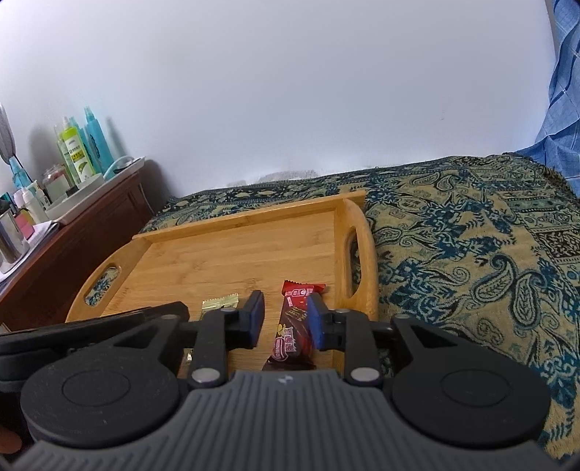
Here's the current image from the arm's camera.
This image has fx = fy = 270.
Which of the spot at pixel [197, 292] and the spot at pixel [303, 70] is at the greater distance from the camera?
the spot at pixel [303, 70]
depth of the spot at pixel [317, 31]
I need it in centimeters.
39.5cm
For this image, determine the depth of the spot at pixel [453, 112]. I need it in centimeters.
42.4cm
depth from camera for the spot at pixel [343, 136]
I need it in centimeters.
50.6cm
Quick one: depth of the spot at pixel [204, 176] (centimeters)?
62.4cm
